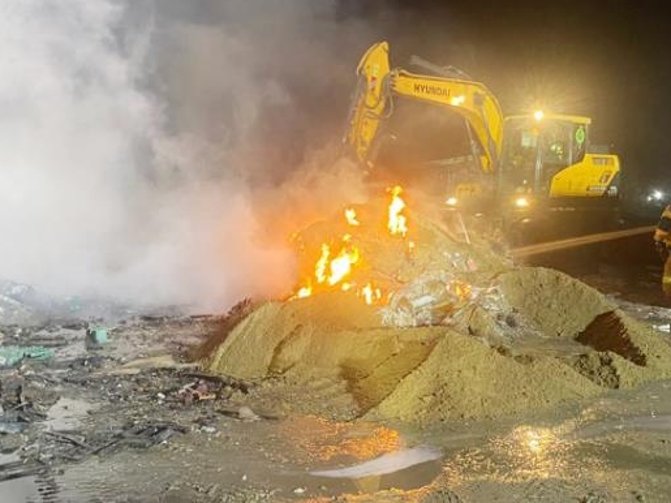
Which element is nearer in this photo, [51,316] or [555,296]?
[555,296]

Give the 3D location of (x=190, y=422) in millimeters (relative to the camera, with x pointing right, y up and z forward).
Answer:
(-1309, -1543, 6058)

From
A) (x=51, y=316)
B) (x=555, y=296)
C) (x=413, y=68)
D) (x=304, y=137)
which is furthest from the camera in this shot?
(x=304, y=137)

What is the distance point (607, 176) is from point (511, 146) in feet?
10.3

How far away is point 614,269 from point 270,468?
45.5 ft

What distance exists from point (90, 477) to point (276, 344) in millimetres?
3133

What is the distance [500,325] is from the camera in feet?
28.0

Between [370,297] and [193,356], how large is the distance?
2.29 meters

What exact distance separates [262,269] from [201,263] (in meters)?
1.61

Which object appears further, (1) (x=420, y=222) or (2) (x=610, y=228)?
(2) (x=610, y=228)

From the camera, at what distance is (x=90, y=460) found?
5212mm

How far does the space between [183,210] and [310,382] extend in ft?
26.5

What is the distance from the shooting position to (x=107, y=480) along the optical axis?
4.87m

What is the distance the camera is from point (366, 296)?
834 cm

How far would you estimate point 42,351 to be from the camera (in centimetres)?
833

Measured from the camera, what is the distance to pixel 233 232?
13674 mm

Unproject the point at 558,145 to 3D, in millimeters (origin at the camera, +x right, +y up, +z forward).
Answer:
(5896, 2825, 17723)

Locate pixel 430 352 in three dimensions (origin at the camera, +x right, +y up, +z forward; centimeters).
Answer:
(95, -100, 671)

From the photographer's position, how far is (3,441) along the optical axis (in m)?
5.50

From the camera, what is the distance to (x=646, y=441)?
5.54m

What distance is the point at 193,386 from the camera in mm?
6992

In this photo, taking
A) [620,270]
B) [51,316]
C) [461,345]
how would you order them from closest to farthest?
[461,345] → [51,316] → [620,270]

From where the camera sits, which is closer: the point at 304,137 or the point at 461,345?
the point at 461,345
